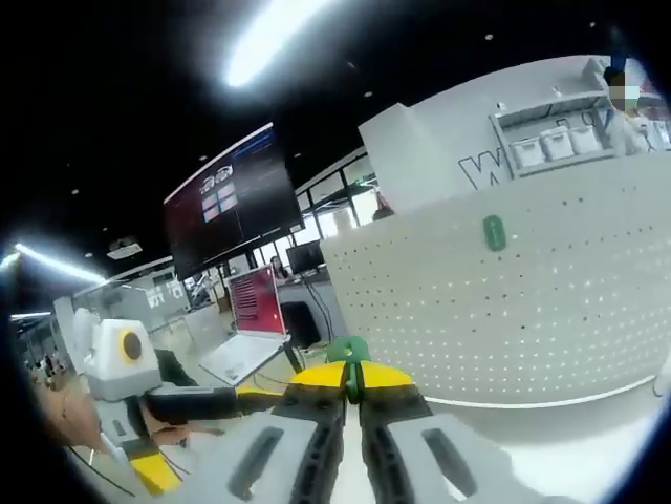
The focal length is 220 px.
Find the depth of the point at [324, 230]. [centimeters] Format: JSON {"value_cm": 485.2}
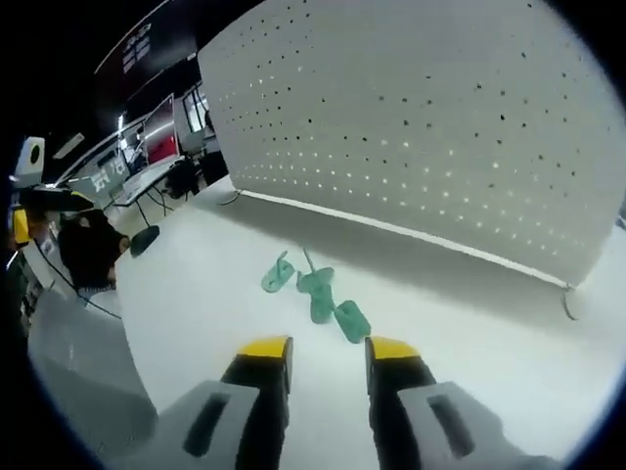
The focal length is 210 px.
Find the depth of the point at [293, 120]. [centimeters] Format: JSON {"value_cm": 25.5}
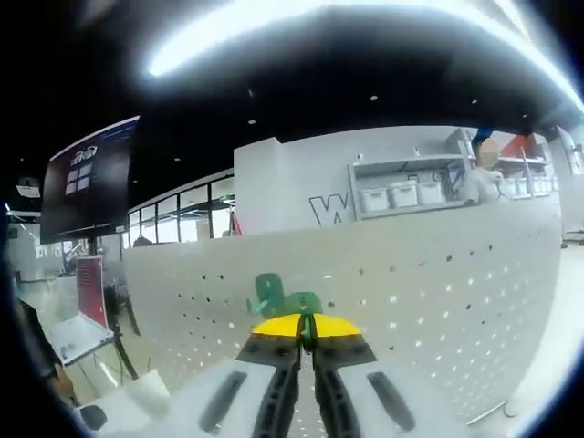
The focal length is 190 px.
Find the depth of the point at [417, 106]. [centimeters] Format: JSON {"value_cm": 198.5}
